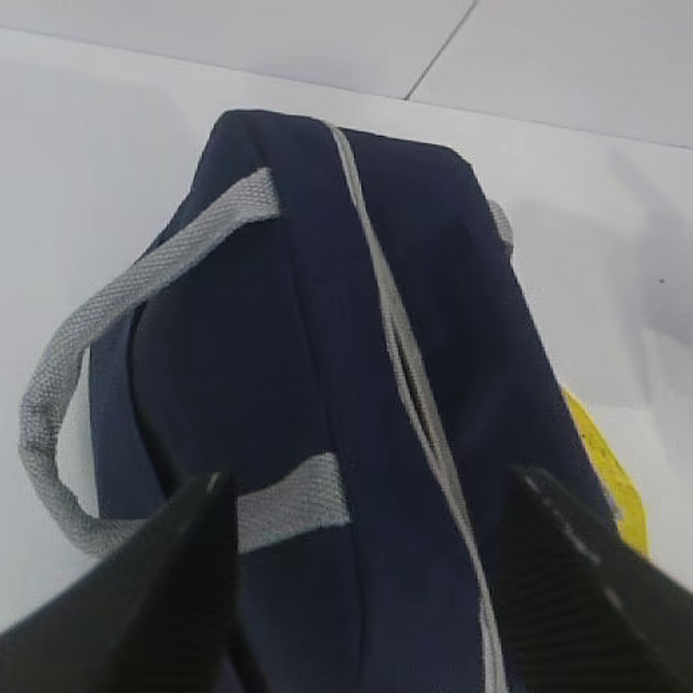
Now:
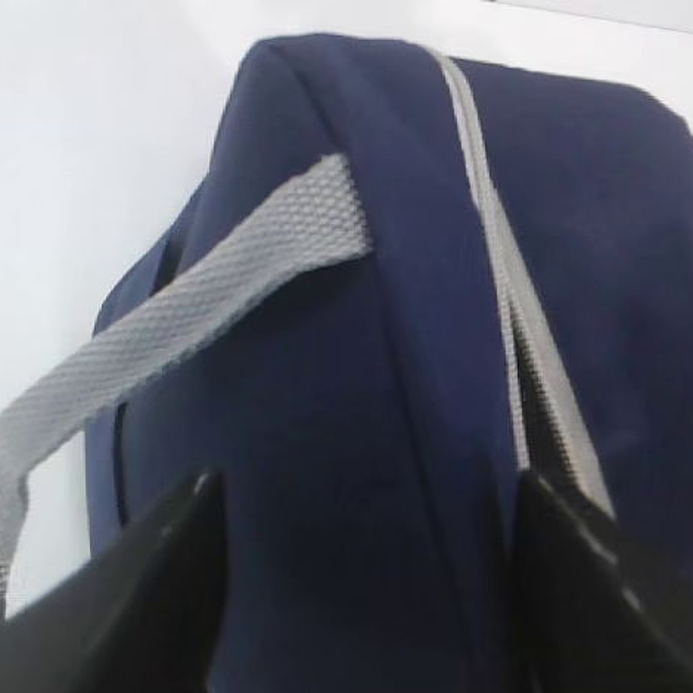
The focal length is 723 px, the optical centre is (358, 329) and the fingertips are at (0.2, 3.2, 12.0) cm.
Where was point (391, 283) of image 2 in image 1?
[294, 232]
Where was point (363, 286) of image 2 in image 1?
[278, 233]
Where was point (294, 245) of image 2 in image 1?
[240, 210]
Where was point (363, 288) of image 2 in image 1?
[278, 233]
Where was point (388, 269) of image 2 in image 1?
[293, 225]
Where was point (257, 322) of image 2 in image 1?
[220, 253]
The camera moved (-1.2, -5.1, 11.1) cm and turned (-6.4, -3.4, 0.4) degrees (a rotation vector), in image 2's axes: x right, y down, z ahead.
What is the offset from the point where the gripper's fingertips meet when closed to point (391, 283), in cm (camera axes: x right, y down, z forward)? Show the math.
In image 1: (294, 232)
Lens distortion: small
Without the rotation = (294, 232) rotated by (6.4, 3.4, -0.4) degrees = (335, 149)
Disparity in y = 149 − 283 = -134 px
Pixels from centre = 149 − 329 = -180 px
Depth = (focal length × move down − pixels from centre × move ahead) ÷ disparity = (723 × (-5.1) − (-180) × 11.1) ÷ (-134) = (-3687.3 − (-1998)) ÷ (-134) = -1689.3 ÷ (-134) = 12.6 cm
Right of the camera = (x − centre x) × depth ÷ focal length = (391 − 358) × 12.6 ÷ 723 = 0.6 cm
Down from the camera = (y − centre y) × depth ÷ focal length = (283 − 329) × 12.6 ÷ 723 = -0.8 cm
From the fingertips = (right, down, depth) − fingertips = (0.6, -0.8, 12.6) − (0.2, 3.2, 12.0) = (0.4, -4.0, 0.6) cm
Between the fingers? no
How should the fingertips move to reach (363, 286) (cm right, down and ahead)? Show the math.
In image 1: (278, 233)
Lens distortion: small
Without the rotation = (278, 233) rotated by (6.4, 3.4, -0.4) degrees = (319, 150)
Disparity in y = 150 − 286 = -136 px
Pixels from centre = 150 − 329 = -179 px
Depth = (focal length × move down − pixels from centre × move ahead) ÷ disparity = (723 × (-5.1) − (-179) × 11.1) ÷ (-136) = (-3687.3 − (-1986.9)) ÷ (-136) = -1700.4 ÷ (-136) = 12.5 cm
Right of the camera = (x − centre x) × depth ÷ focal length = (363 − 358) × 12.5 ÷ 723 = 0.1 cm
Down from the camera = (y − centre y) × depth ÷ focal length = (286 − 329) × 12.5 ÷ 723 = -0.7 cm
From the fingertips = (right, down, depth) − fingertips = (0.1, -0.7, 12.5) − (0.2, 3.2, 12.0) = (-0.1, -3.9, 0.5) cm
Between the fingers? no
